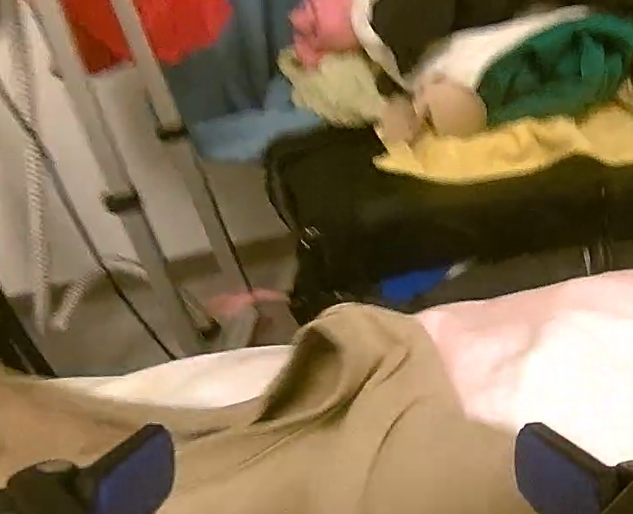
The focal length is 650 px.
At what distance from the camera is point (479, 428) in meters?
0.24

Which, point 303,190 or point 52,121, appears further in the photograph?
point 52,121

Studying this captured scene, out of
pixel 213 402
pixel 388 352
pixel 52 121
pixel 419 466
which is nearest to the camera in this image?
pixel 419 466

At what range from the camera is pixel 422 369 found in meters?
0.27

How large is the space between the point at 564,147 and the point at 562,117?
0.164 ft

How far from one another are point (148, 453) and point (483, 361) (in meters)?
0.21

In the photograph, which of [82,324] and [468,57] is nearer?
[468,57]

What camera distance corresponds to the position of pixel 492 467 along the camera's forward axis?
0.23 meters

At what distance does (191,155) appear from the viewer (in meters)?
0.98

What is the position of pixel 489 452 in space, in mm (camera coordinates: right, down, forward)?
(65, 74, 231)

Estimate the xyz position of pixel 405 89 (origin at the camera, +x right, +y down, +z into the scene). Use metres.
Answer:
(0.129, -0.246, 0.919)

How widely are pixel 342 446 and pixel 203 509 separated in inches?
2.54

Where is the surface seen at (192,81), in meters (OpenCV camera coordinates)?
(-0.223, -0.315, 1.117)

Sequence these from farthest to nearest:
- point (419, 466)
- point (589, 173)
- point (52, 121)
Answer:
point (52, 121)
point (589, 173)
point (419, 466)

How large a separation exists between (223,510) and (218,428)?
0.136 feet

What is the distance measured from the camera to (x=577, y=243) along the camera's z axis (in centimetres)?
77.5

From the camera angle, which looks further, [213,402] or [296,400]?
[213,402]

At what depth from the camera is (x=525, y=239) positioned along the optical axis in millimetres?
771

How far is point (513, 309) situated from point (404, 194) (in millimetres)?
460

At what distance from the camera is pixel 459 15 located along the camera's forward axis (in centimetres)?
78.9

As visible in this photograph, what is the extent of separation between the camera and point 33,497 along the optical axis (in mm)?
80

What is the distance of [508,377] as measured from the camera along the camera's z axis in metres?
0.28

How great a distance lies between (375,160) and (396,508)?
0.65 m
